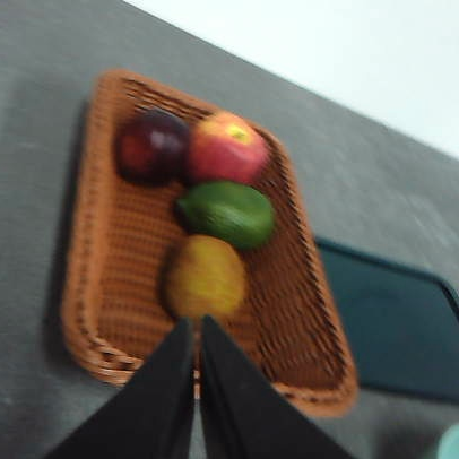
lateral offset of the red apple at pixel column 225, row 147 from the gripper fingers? 22 millimetres to the right
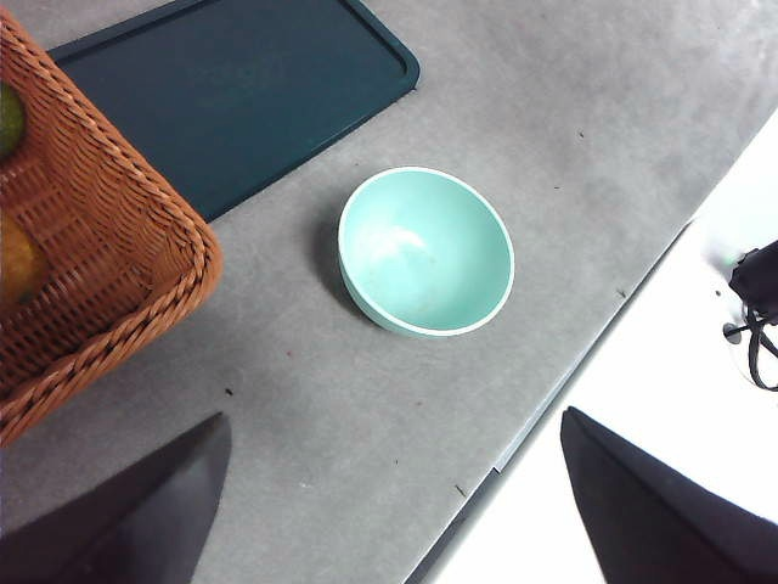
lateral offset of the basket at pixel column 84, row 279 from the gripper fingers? 187 millimetres to the left
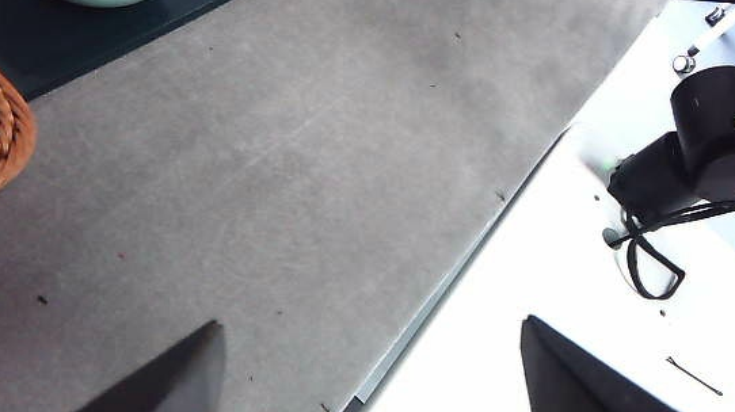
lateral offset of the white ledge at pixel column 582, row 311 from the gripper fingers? 154 millimetres to the right
